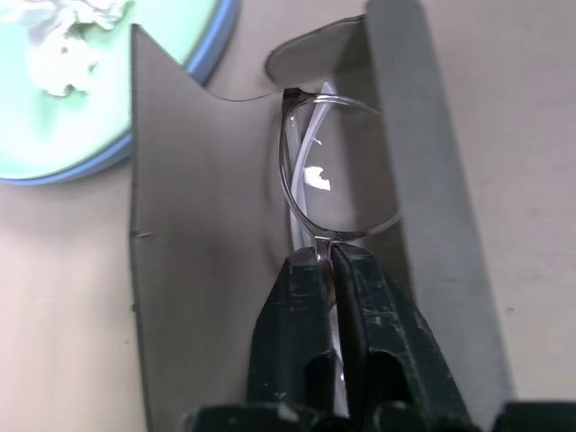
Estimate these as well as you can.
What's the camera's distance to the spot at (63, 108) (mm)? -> 180 millimeters
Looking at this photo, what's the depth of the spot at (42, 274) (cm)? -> 18.2 centimeters
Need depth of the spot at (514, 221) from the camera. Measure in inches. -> 4.4 inches
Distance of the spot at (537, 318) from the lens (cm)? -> 10.5 centimeters
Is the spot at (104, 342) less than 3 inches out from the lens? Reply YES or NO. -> NO
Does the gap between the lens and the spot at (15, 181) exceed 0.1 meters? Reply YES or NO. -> YES
